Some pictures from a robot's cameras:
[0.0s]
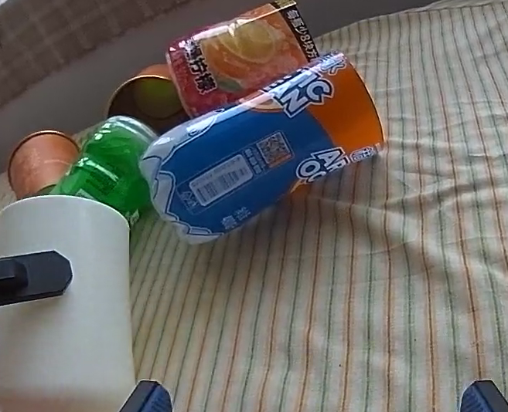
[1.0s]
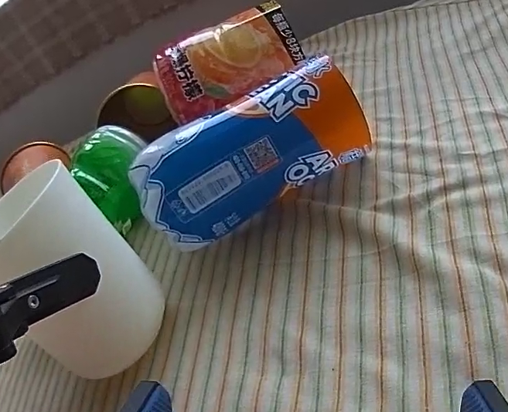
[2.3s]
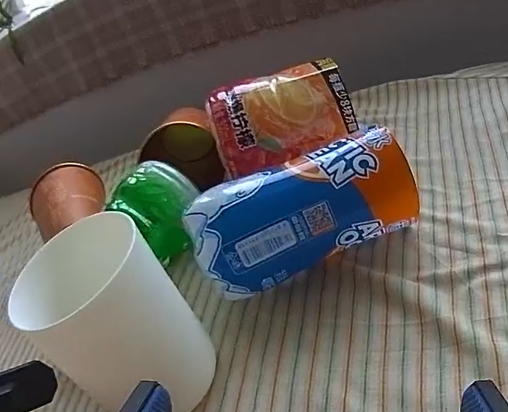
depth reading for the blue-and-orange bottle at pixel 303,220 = 245 millimeters
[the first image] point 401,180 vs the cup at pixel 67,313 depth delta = 59 millimeters
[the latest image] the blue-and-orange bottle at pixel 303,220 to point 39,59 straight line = 520 millimeters
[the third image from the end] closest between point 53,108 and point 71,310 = point 71,310
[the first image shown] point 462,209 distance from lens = 210 millimeters
